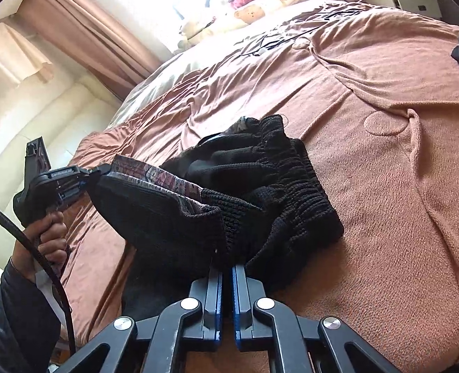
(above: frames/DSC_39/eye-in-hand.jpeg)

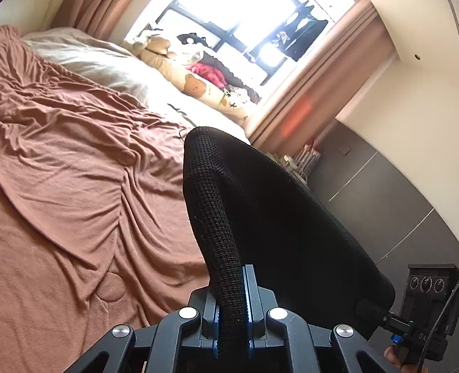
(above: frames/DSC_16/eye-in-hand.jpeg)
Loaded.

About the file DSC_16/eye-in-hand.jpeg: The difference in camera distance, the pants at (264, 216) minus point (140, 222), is -0.285 metres.
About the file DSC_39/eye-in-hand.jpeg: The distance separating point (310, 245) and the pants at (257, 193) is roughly 0.066 metres.
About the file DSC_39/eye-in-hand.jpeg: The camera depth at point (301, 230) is 0.168 metres.
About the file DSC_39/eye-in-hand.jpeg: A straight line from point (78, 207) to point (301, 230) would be 0.862 metres long.
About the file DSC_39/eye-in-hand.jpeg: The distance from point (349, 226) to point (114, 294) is 0.401 metres.
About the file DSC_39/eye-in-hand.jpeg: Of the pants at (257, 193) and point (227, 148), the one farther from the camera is point (227, 148).
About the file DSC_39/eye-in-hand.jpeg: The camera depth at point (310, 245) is 0.165 metres.
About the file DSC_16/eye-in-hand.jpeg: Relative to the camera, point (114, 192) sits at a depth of 0.446 metres.
